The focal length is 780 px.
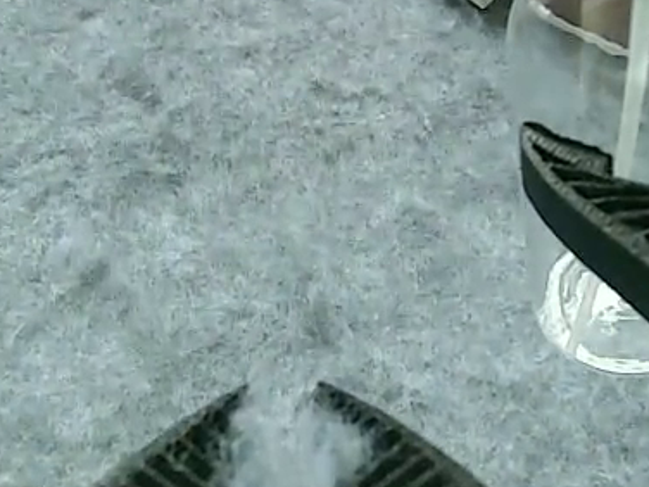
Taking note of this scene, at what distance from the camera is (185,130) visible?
0.756 ft

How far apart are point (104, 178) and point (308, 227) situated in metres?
0.059

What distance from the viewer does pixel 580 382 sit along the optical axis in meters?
0.215

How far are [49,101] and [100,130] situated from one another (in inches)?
0.69

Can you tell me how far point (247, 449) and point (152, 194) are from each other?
119 mm

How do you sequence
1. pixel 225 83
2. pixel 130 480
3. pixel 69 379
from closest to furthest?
pixel 130 480, pixel 69 379, pixel 225 83

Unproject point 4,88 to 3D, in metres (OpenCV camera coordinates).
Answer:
(-0.092, -0.044, 0.226)

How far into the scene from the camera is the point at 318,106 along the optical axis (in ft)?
0.798

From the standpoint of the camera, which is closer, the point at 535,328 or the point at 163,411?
the point at 163,411

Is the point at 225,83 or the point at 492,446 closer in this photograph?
the point at 492,446

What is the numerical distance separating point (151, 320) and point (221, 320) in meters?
0.018

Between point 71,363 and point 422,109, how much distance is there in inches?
5.18

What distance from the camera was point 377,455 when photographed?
0.354ft

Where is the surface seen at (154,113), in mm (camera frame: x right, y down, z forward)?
(-50, -38, 231)

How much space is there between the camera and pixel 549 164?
11.7 centimetres

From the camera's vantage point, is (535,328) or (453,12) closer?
(535,328)

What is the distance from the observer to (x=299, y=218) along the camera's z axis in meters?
0.224

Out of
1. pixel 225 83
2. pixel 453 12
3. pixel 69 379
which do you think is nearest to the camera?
pixel 69 379

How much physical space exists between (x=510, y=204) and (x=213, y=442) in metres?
0.150

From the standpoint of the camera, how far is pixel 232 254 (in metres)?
0.215

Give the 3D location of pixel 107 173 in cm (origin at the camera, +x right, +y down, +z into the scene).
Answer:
(-6.1, -2.0, 21.9)

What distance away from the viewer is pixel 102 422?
7.35 inches

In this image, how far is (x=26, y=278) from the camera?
0.200 meters
